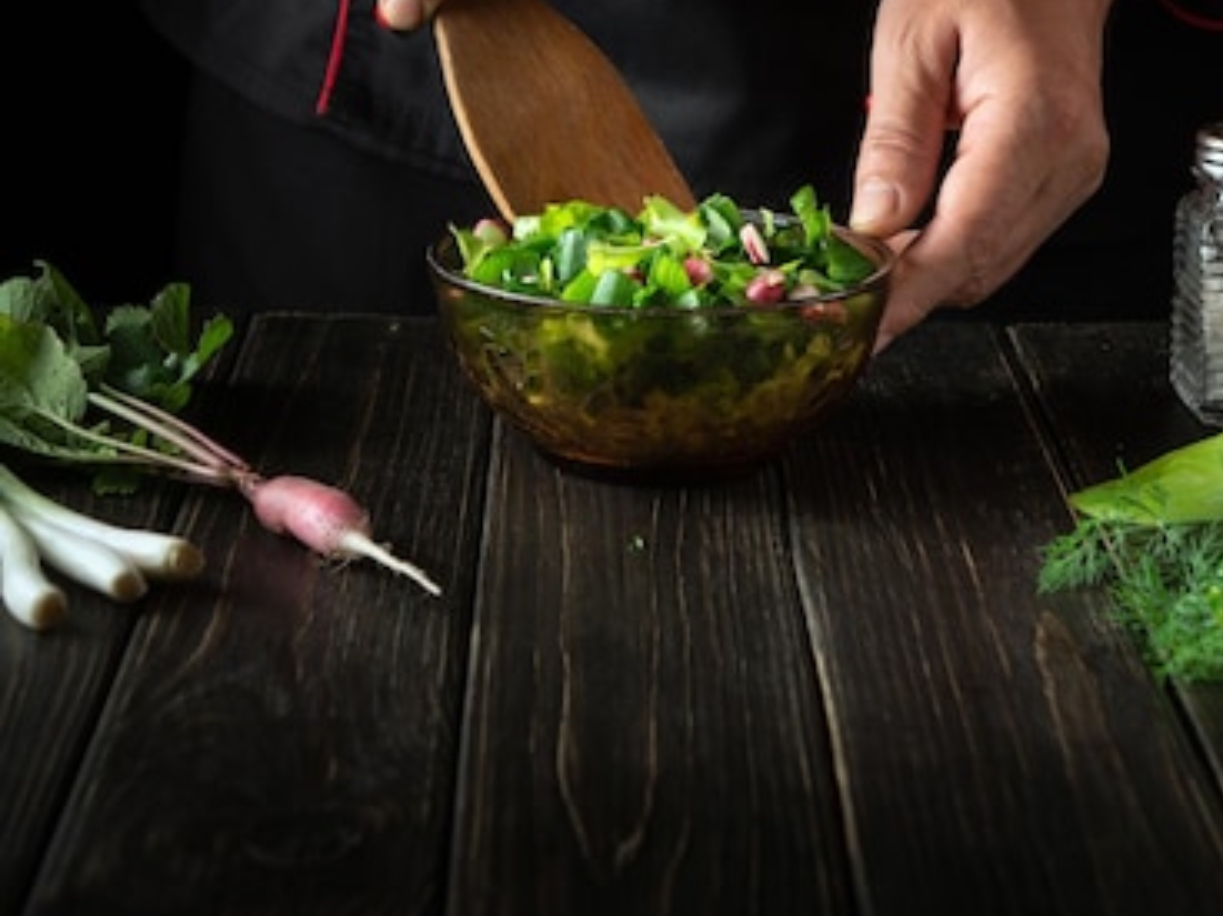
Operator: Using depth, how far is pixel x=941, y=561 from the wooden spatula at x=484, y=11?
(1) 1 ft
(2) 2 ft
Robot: (1)
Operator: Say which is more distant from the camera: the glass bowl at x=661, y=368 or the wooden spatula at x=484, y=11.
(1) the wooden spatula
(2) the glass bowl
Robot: (1)
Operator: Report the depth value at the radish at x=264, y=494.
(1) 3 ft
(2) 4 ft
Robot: (2)
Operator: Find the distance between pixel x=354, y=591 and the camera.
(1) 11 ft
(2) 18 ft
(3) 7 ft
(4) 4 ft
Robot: (4)
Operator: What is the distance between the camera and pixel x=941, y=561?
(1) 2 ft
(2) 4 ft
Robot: (2)
